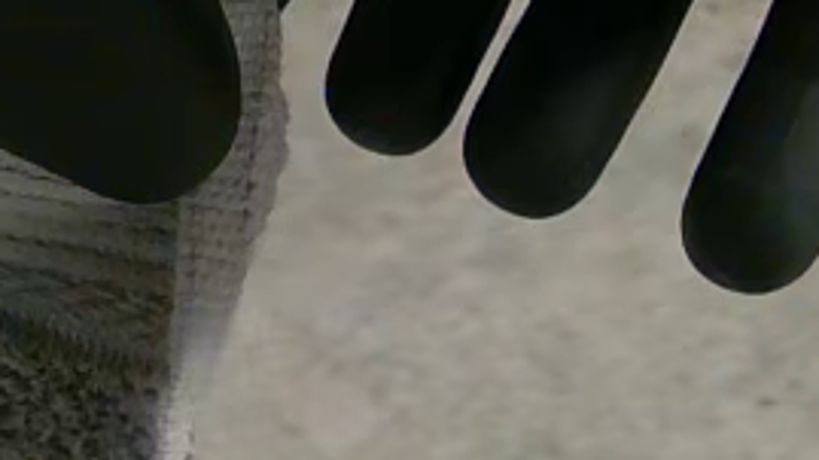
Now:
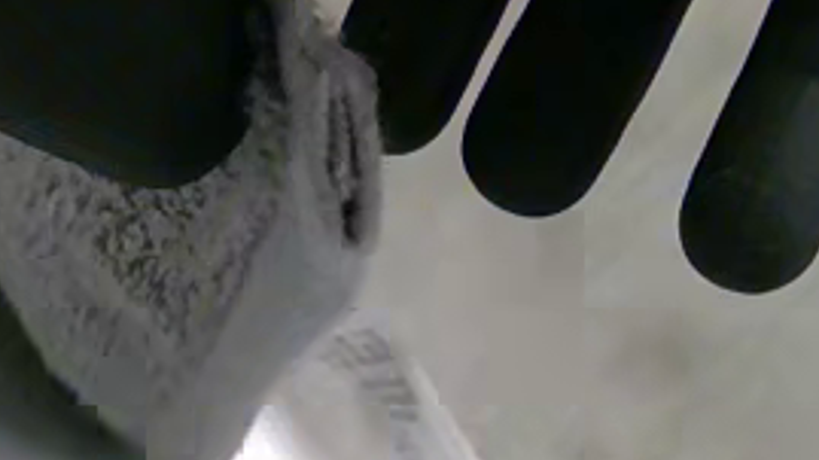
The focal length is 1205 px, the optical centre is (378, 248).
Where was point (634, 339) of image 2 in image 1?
out of view
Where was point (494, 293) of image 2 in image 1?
out of view
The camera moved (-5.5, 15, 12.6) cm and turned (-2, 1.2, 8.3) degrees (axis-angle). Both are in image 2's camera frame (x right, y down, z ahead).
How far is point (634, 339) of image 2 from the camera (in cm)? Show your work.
Same point in image 1: out of view, so can't triangulate
Estimated depth ~ 51.5 cm
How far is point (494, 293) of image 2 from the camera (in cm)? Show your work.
Same point in image 1: out of view, so can't triangulate
Estimated depth ~ 52.5 cm
